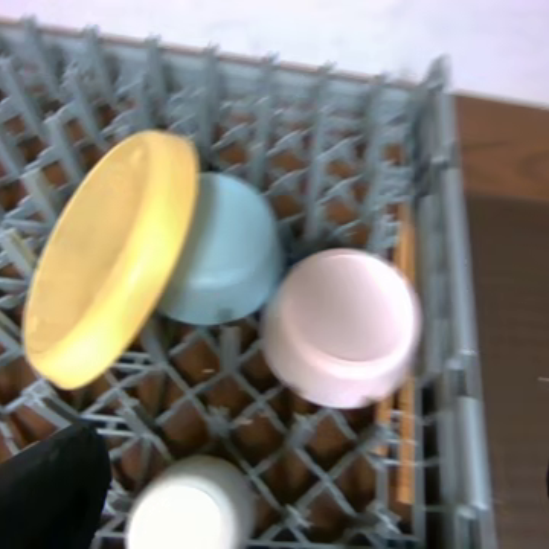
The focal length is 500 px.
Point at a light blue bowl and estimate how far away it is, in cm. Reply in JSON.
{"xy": [227, 273], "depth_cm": 34.1}
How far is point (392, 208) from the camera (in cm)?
48.9
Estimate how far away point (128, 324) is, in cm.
26.4
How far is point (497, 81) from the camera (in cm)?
57.7
